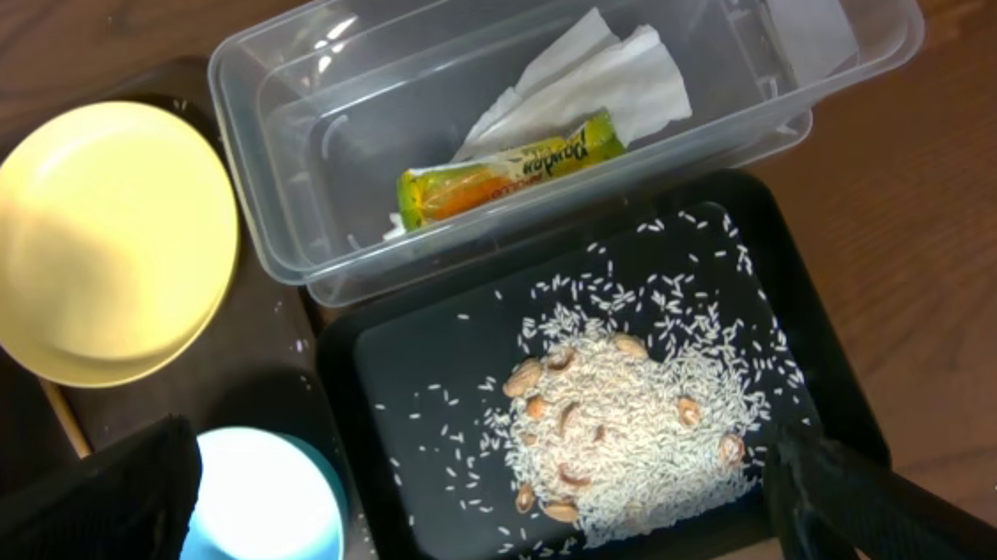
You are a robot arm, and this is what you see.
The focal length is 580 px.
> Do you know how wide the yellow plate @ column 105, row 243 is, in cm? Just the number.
18.7
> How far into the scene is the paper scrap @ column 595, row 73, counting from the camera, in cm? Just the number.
33.3
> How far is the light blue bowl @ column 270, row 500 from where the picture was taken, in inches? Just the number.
13.7
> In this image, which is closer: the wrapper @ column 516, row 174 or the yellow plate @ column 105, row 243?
wrapper
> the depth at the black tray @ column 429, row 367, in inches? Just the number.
13.8
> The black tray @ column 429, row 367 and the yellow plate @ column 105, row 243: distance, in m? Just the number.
0.237
